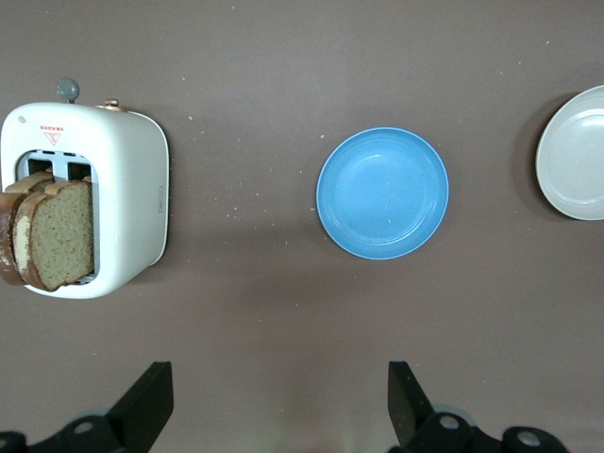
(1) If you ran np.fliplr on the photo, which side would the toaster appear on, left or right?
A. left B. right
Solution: B
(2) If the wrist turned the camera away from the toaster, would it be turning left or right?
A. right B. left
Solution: A
